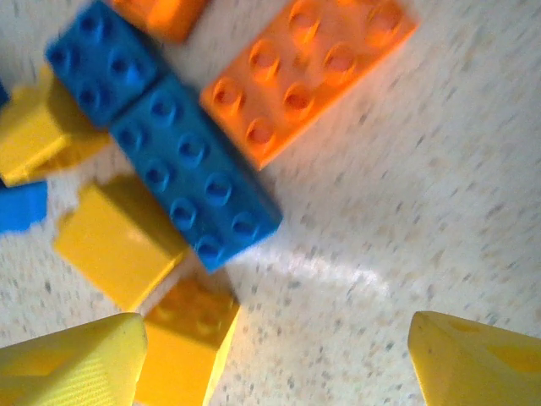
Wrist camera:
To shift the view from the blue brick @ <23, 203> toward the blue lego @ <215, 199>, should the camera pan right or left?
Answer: right
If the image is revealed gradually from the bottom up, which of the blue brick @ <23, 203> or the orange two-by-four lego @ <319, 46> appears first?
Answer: the blue brick
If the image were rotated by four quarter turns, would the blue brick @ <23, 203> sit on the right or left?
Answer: left
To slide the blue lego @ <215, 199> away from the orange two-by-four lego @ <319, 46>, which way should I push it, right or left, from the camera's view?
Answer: left
